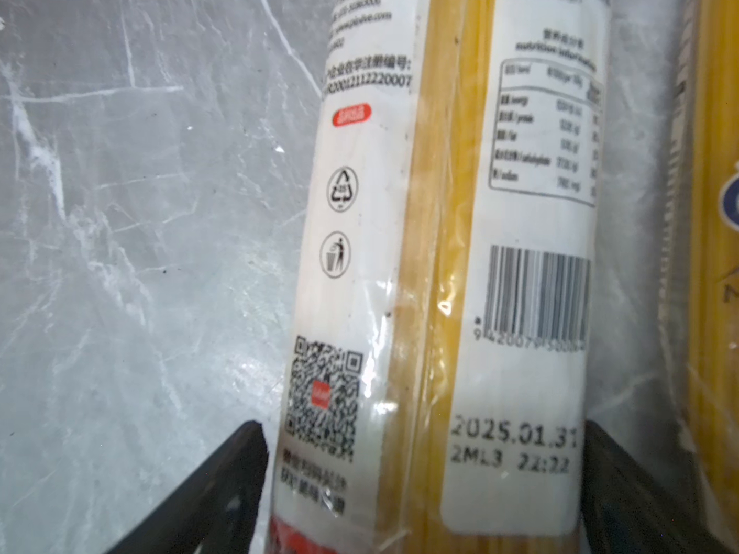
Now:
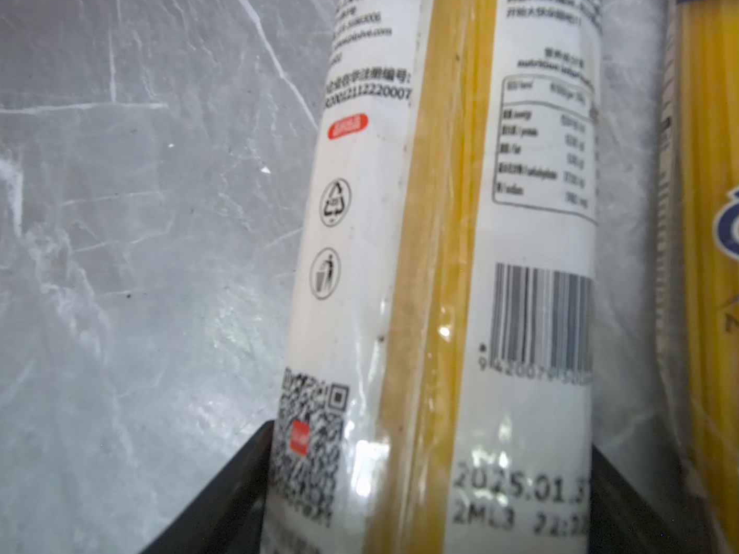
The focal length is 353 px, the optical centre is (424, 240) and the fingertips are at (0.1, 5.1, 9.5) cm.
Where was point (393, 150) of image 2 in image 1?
[395, 138]
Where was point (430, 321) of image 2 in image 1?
[431, 298]
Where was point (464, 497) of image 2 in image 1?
[460, 442]
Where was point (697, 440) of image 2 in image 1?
[691, 401]
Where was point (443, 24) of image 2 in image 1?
[443, 4]
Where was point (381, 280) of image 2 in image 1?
[387, 262]
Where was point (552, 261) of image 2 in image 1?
[542, 243]
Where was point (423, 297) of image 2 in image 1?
[425, 277]
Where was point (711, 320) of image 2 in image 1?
[711, 290]
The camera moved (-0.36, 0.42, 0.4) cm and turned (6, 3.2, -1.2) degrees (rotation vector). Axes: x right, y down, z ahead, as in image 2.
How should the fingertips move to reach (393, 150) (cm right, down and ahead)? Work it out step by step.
Same point in image 1: (395, 138)
Lens distortion: small, but non-square pixels can throw off triangulation
Depth ≈ 8.4 cm
Right of the camera = (x − centre x) × depth / focal length = (393 − 424) × 8.4 / 353 = -0.7 cm
Down from the camera = (y − centre y) × depth / focal length = (150 − 240) × 8.4 / 353 = -2.1 cm
From the fingertips = (right, down, depth) − fingertips = (-0.7, -2.1, 8.4) − (0.1, 5.1, 9.5) = (-0.8, -7.2, -1.1) cm
Between the fingers? no
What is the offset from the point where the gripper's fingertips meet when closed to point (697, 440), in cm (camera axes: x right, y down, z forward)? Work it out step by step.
Same point in image 1: (691, 401)
Lens distortion: small
Without the rotation = (691, 401) rotated by (-6, -3.2, 1.2) degrees = (671, 446)
Parallax in x = 671 − 697 = -26 px
Pixels from centre = 671 − 424 = 247 px
Depth = (focal length × move right − pixels from centre × move ahead) / parallax = (353 × (-0.36) − 247 × 0.4) / (-26) = (-127.08 − 98.8) / (-26) = -225.88 / (-26) = 8.7 cm
Right of the camera ≈ 6.7 cm
Down from the camera ≈ 4.6 cm
From the fingertips = (right, down, depth) − fingertips = (6.7, 4.6, 8.7) − (0.1, 5.1, 9.5) = (6.6, -0.5, -0.8) cm
Between the fingers? no
